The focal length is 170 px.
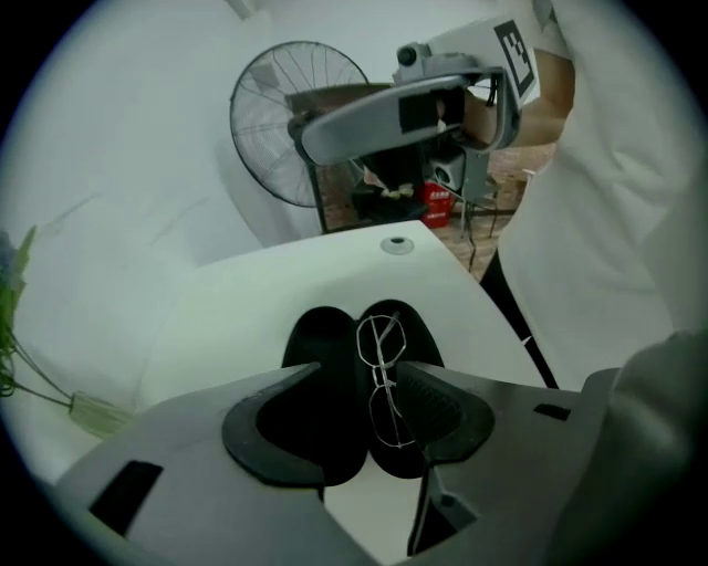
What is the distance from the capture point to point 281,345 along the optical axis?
0.193 metres

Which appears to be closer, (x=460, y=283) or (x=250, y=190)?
(x=460, y=283)

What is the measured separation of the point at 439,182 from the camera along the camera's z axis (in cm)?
13.0

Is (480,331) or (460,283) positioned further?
(460,283)

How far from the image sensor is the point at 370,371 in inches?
6.06

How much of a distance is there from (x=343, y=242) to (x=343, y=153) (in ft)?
0.794

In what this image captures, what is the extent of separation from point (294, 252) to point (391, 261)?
0.188 metres

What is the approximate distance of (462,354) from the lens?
0.156 metres

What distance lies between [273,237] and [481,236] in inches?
66.85

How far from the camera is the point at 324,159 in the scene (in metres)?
0.077

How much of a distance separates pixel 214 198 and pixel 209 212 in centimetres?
6.6

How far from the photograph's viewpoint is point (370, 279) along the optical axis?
0.247m

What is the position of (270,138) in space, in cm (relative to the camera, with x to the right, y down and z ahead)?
(-31.4, -52.6, 46.0)

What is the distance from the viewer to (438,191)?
1182mm

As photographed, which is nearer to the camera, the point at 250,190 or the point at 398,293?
the point at 398,293

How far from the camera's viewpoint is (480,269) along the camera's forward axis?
1082 mm

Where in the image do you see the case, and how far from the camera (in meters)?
(326, 344), 0.173 meters

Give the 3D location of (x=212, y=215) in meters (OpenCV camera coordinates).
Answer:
(-0.471, -0.221, 0.429)
